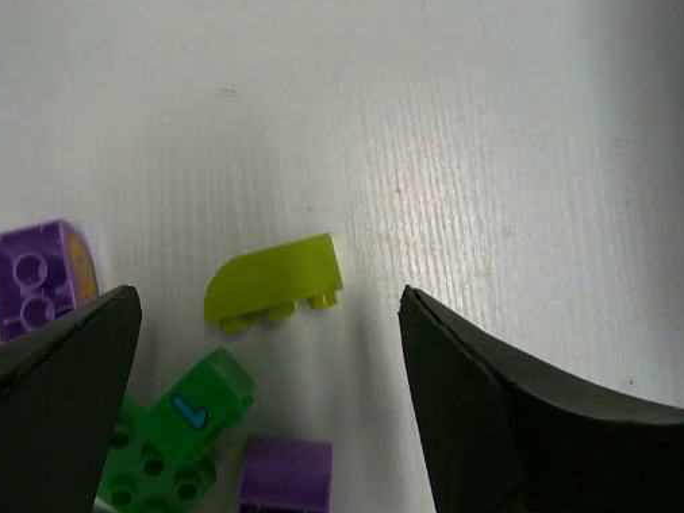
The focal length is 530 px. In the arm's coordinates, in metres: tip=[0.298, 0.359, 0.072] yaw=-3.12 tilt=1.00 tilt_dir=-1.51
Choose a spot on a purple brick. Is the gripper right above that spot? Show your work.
Purple brick: pixel (285, 477)
Going straight down, the gripper lands at: (275, 300)
Error right in the image ≈ 0.003 m
Error up in the image ≈ -0.060 m
Image right, in the arm's axes = (cos(yaw), sin(yaw)) = (cos(-3.12), sin(-3.12)) = (-1.000, -0.022)
Image up, in the arm's axes = (-sin(yaw), cos(yaw)) = (0.022, -1.000)
Move = error right × image right + error up × image up = 0.003 × (-1.000, -0.022) + (-0.060) × (0.022, -1.000) = (-0.004, 0.060) m
Goal = tip + move = (0.298, 0.359) + (-0.004, 0.060) = (0.294, 0.419) m
Distance to move = √((-0.004)² + 0.060²) = 0.060 m
Lined up (within 0.02 m)? 0.060 ≥ 0.02, so no
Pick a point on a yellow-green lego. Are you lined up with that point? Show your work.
Yellow-green lego: pixel (261, 281)
Going straight down, the gripper lands at: (275, 300)
Error right in the image ≈ -0.005 m
Error up in the image ≈ 0.006 m
Image right, in the arm's axes = (cos(yaw), sin(yaw)) = (cos(-3.12), sin(-3.12)) = (-1.000, -0.022)
Image up, in the arm's axes = (-sin(yaw), cos(yaw)) = (0.022, -1.000)
Move = error right × image right + error up × image up = -0.005 × (-1.000, -0.022) + 0.006 × (0.022, -1.000) = (0.005, -0.006) m
Goal = tip + move = (0.298, 0.359) + (0.005, -0.006) = (0.303, 0.353) m
Distance to move = √(0.005² + (-0.006)²) = 0.008 m
Lined up (within 0.02 m)? 0.008 < 0.02, so yes
